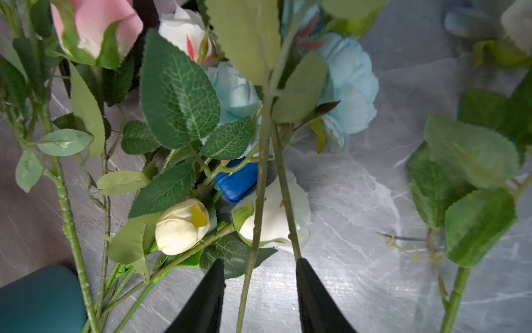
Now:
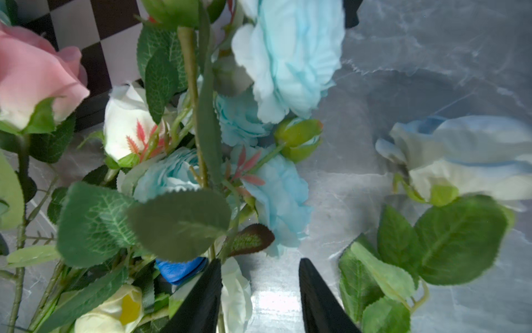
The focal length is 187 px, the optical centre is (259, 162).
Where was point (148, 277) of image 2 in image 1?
[210, 201]
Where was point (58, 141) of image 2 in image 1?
[122, 80]
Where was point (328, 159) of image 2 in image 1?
[384, 56]
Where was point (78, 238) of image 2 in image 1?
[156, 102]
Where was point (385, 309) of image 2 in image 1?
[476, 205]
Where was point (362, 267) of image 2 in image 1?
[438, 168]
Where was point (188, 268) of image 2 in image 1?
[245, 186]
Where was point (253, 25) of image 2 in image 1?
out of view
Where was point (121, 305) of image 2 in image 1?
[190, 211]
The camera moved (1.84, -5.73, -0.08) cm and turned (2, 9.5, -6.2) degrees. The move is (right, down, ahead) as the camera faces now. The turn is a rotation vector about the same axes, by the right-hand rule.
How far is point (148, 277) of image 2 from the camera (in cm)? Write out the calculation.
Same point in image 1: (210, 201)
Lens distortion: small, but non-square pixels can throw off triangulation
Depth by eye: about 15.2 cm
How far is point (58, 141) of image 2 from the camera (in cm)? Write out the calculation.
Same point in image 1: (122, 80)
Lens distortion: small, but non-square pixels can throw off triangulation
Depth by eye: about 13.8 cm
